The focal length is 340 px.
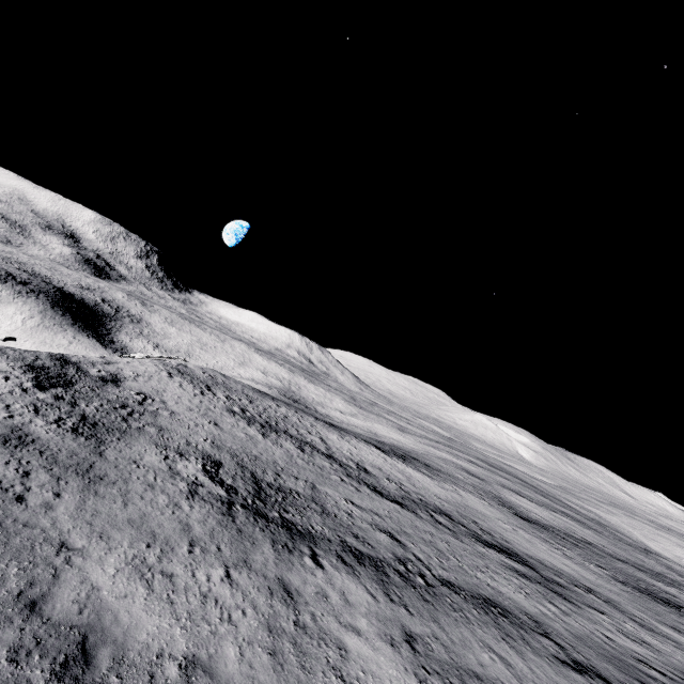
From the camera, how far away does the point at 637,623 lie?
2169cm

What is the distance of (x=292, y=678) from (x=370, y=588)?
19.0 ft

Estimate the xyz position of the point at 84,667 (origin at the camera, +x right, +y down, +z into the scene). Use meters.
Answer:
(-5.03, 6.37, 6.70)

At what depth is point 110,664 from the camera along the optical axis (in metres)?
6.96

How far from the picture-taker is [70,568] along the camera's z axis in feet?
29.1

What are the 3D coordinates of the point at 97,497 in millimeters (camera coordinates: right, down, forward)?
(-8814, 5613, 12344)

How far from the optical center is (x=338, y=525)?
1822 centimetres

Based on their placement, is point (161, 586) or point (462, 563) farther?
point (462, 563)

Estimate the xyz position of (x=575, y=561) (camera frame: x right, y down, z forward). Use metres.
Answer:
(22.13, 20.81, 32.41)

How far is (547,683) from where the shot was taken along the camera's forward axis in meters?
11.9

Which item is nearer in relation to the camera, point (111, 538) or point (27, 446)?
point (111, 538)

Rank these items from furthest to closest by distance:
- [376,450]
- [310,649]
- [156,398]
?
1. [376,450]
2. [156,398]
3. [310,649]

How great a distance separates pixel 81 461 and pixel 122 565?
7.02 m

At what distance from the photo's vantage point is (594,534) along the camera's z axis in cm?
5681

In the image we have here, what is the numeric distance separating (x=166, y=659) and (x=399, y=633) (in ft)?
24.6

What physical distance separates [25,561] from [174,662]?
460 cm

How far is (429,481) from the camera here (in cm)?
4150

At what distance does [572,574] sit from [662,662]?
35.3 feet

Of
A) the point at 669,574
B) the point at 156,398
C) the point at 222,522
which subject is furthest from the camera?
the point at 669,574

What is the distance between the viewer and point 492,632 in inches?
540

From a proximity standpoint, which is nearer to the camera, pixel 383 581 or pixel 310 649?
pixel 310 649

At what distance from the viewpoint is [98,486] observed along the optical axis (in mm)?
13070

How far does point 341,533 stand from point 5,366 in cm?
2263
